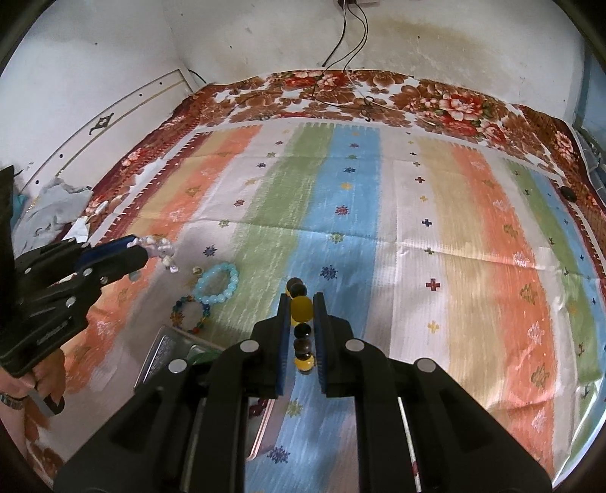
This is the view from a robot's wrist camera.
1. In this picture, how far from the camera is the spot at (395, 180)? Tell me briefly.
I'd estimate 416 mm.
2. Taking depth into account, what's the distance between the spot at (141, 245) and the spot at (131, 162)? Tell me briefly.
About 783 mm, straight-line.
3. Report the depth value at the spot at (432, 323). Tell me briefly.
Roughly 243 mm from the viewpoint.
4. how far the spot at (432, 323) from the spot at (473, 290)
Tell me briefly.
approx 89 mm
5. Depth order question: does the spot at (131, 162) come after the spot at (473, 290) going away from the camera?
yes
6. Now find how far the spot at (395, 180) is from the spot at (145, 96). Tell me briefly.
I get 1193 mm.
7. I want to know how far the spot at (141, 245) is from the camera. Tell me briefly.
It's about 148 mm away.
8. What's the depth of the spot at (145, 96) in this frame? Tell me briefly.
Estimated at 772 mm.
